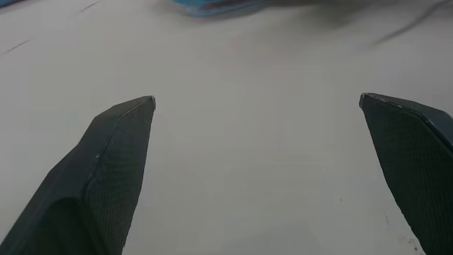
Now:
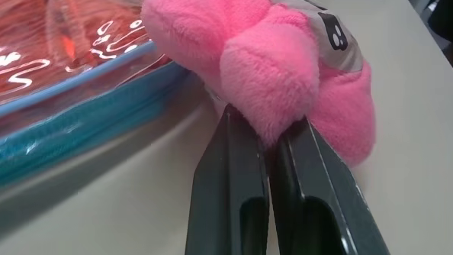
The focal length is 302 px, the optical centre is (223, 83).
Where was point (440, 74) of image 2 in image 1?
out of view
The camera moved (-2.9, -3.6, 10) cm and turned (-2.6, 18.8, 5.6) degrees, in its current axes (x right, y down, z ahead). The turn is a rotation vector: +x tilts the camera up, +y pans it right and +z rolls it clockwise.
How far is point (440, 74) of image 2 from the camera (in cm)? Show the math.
Match in image 1: out of view, so can't triangulate
Depth ~ 20.1 cm
